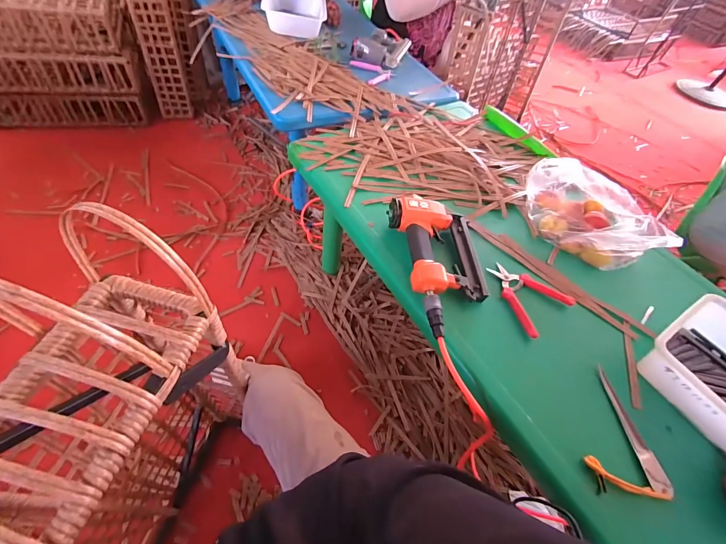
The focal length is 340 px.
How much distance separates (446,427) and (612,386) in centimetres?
48.9

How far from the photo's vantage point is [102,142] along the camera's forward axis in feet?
4.851

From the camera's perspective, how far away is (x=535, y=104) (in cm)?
225.7

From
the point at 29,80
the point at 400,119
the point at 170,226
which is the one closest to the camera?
the point at 400,119

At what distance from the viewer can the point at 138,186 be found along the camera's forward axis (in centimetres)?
132.9

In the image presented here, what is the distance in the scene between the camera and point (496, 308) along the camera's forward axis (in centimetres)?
60.4

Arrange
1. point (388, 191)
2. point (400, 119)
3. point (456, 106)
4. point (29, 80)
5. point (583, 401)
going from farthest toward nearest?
point (29, 80)
point (456, 106)
point (400, 119)
point (388, 191)
point (583, 401)

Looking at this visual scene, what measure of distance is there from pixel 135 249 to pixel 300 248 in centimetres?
55.5

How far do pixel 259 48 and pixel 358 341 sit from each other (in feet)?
3.134

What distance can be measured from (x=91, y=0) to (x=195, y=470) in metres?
1.679

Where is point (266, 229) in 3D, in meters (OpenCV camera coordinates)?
(-0.363, -0.161, 1.259)

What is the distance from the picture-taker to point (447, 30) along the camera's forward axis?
1540mm

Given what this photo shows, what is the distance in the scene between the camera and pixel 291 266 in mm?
1179

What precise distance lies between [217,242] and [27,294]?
3.331ft

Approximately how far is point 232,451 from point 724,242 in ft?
5.033

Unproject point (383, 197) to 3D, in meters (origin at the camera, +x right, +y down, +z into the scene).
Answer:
(0.044, -0.162, 0.736)

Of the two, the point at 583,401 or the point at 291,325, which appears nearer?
the point at 583,401

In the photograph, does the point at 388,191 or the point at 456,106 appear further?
the point at 456,106

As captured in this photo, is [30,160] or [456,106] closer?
[456,106]

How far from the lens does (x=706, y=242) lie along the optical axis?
42.57 inches

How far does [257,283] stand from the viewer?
3.689ft

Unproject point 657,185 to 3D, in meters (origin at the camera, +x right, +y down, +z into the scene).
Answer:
(1.527, -0.451, 1.751)

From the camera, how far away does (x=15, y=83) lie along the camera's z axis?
1.339 metres
